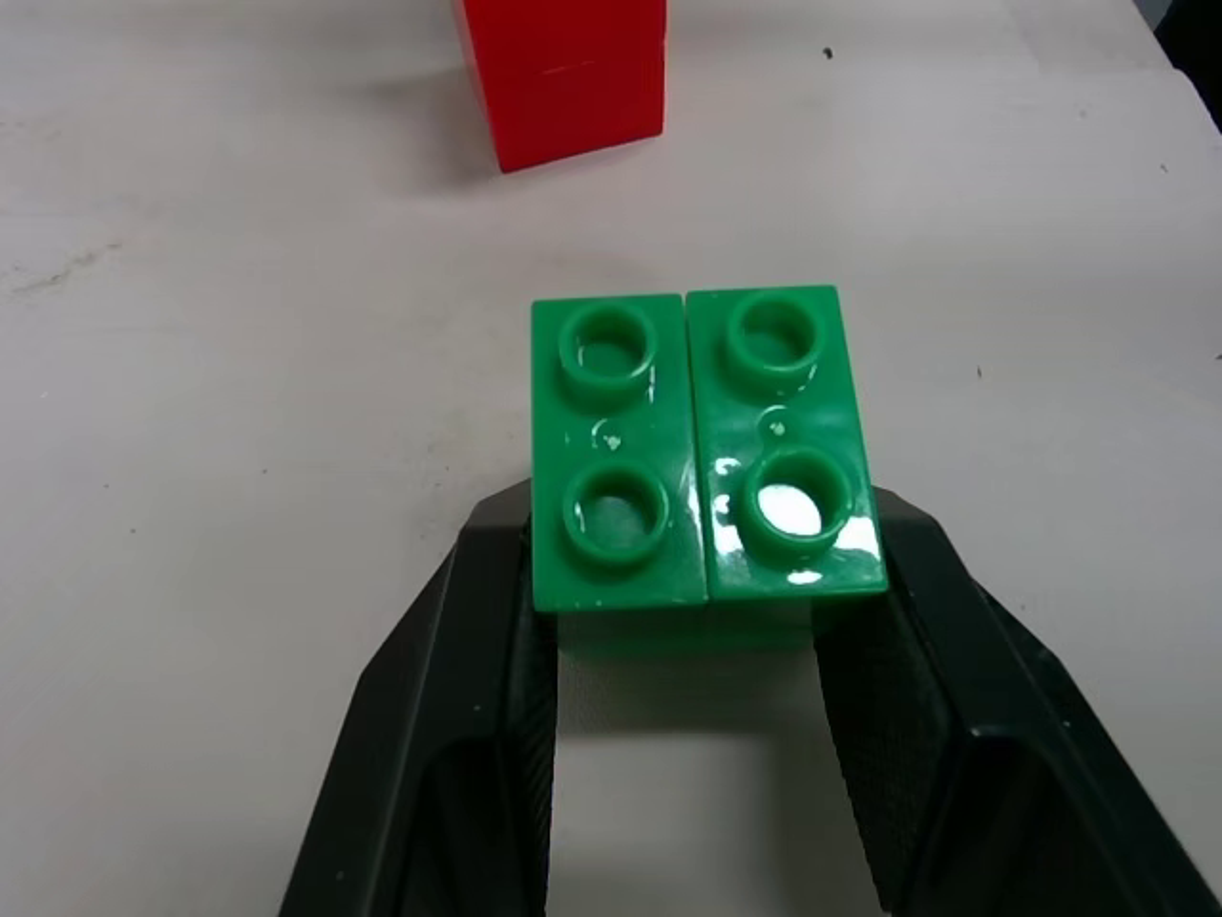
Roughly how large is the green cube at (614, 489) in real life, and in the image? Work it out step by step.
True size ≈ 3.2 cm
Edges: (605, 299), (621, 608)
Size in the image = √((621 − 605)² + (608 − 299)²) = 309 px
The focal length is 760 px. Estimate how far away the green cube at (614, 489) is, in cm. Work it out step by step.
Distance from the camera = focal length × true size ÷ size in the image = 760 × 3.2 ÷ 309 = 7.9 cm
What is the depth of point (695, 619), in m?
0.076
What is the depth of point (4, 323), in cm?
12.0
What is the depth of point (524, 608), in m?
0.071
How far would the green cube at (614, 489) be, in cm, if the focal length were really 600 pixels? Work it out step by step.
Distance from the camera = focal length × true size ÷ size in the image = 600 × 3.2 ÷ 309 = 6.2 cm
